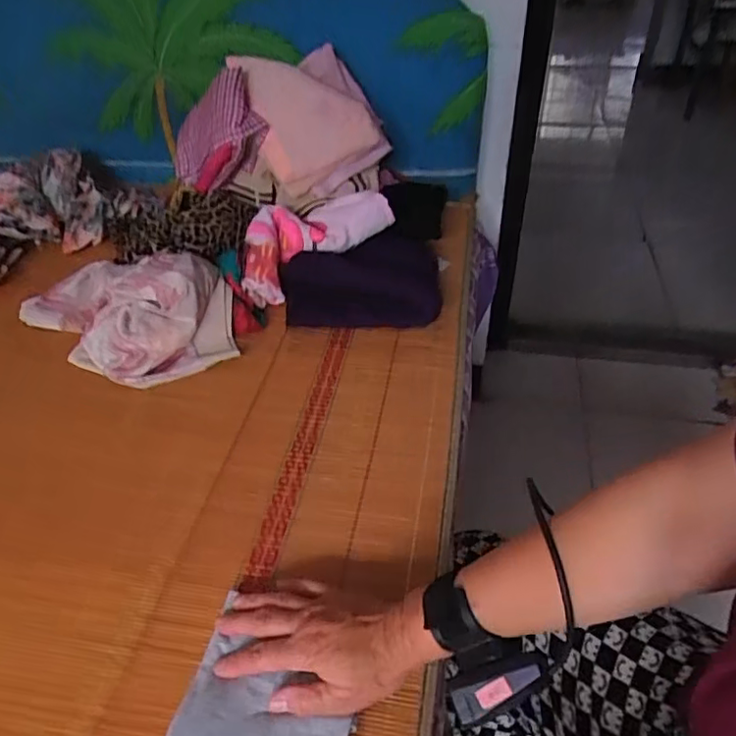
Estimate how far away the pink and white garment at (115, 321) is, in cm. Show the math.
Opposite edges: (19, 319), (232, 292)
Physical span ≈ 29.3 cm
Apparent span = √((232 − 19)² + (319 − 292)²) = 215 px
Focal length ≈ 580 px
Distance = focal length × physical span ÷ apparent span = 580 × 29.3 ÷ 215 = 79.0 cm
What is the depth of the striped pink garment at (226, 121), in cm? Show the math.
Opposite edges: (243, 72), (202, 191)
Physical span ≈ 18.9 cm
Apparent span = √((243 − 202)² + (191 − 72)²) = 126 px
Distance = focal length × physical span ÷ apparent span = 580 × 18.9 ÷ 126 = 87.0 cm
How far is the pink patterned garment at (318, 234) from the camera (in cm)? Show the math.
Opposite edges: (242, 289), (378, 192)
Physical span ≈ 24.8 cm
Apparent span = √((378 − 242)² + (289 − 192)²) = 167 px
Distance = focal length × physical span ÷ apparent span = 580 × 24.8 ÷ 167 = 86.1 cm
